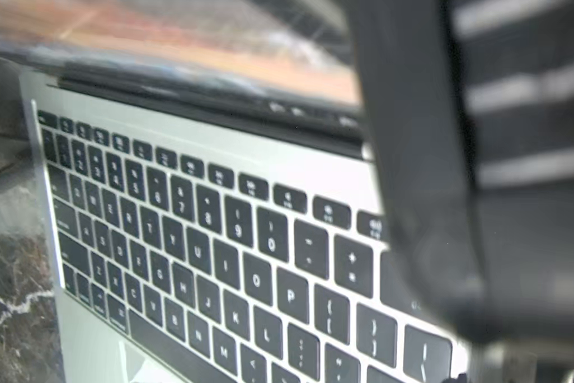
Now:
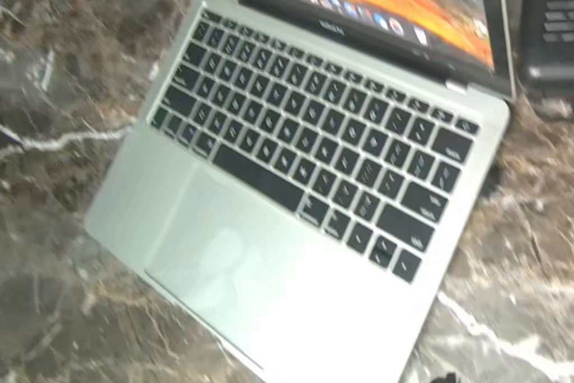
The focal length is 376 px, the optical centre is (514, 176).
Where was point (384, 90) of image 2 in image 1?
[274, 192]
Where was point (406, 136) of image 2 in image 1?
[335, 277]
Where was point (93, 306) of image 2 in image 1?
out of view
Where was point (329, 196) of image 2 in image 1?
out of view
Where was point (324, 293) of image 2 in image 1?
out of view
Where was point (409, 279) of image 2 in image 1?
out of view
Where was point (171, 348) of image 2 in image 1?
out of view
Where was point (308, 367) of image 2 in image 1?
out of view
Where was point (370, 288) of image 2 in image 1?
out of view
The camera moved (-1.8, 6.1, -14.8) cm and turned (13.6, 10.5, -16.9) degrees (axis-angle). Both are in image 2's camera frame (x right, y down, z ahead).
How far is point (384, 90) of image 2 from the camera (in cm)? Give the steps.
Match in image 1: (274, 192)
Lens distortion: small, but non-square pixels can throw off triangulation
Estimated depth ≈ 25.9 cm
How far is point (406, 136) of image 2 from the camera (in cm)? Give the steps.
Match in image 1: (335, 277)
Lens distortion: small, but non-square pixels can throw off triangulation
Estimated depth ≈ 24.9 cm
